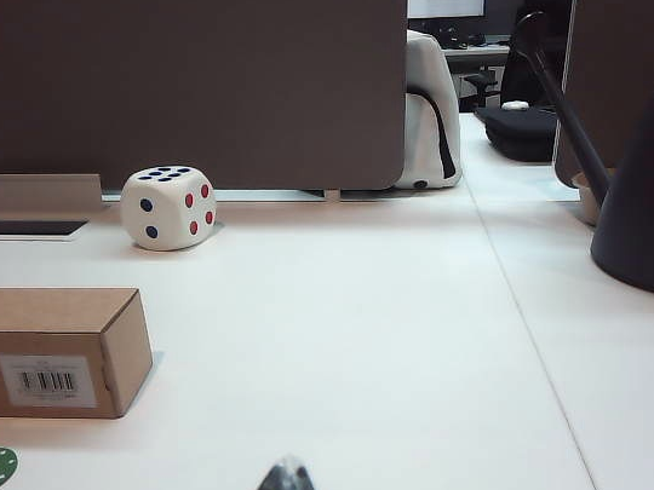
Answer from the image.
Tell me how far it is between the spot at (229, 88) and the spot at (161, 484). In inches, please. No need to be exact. 21 in.
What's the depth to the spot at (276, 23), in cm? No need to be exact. 69 cm.
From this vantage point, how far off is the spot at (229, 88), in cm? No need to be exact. 73 cm.
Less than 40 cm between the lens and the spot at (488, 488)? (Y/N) Y.
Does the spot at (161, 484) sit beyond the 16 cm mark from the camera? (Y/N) Y.
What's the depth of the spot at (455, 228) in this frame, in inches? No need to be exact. 26 in.
